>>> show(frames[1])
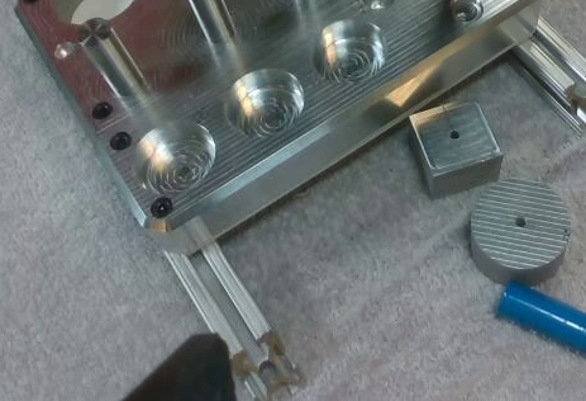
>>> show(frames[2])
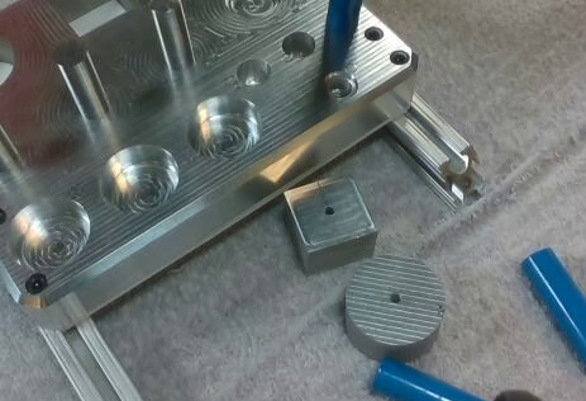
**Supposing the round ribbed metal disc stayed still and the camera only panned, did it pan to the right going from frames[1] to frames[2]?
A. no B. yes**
B

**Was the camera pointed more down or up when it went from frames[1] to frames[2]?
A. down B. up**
B

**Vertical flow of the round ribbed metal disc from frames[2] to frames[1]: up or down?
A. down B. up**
B

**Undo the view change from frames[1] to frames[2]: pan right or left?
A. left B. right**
A

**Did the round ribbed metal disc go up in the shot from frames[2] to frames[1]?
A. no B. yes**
B

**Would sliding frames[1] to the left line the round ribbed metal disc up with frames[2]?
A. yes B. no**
A

